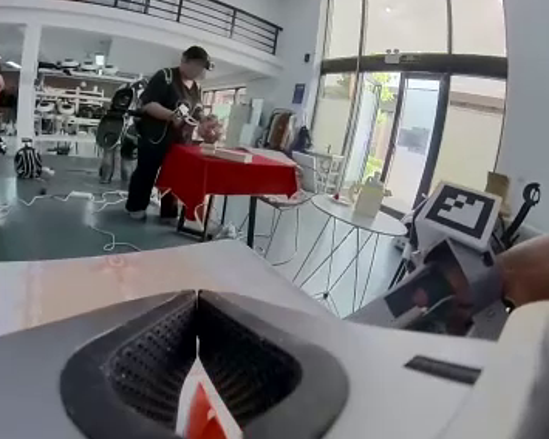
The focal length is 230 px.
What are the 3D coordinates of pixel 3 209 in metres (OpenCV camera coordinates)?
(-2.094, 0.031, 1.081)

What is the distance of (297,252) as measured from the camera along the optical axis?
2.069 metres

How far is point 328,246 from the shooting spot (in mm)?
2336

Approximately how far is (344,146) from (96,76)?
455.6 cm

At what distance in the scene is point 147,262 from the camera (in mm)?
438

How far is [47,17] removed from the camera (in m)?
1.531

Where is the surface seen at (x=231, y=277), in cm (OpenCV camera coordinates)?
(-8.4, 12.1, 48.6)

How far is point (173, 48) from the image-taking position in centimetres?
314.6

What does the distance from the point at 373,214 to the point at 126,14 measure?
4.226 meters

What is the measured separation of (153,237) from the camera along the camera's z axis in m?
1.621

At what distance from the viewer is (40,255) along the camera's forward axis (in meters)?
0.966

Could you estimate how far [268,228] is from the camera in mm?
2382

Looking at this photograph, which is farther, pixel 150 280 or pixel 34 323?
pixel 150 280

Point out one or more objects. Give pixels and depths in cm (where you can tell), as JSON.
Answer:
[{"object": "wedge", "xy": [206, 424]}, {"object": "red table", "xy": [228, 172], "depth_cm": 129.3}]

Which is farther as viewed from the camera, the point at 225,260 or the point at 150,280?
the point at 225,260

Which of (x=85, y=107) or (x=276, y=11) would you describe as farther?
(x=276, y=11)

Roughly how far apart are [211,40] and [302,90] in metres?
2.044

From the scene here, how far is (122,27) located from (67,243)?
3567 mm
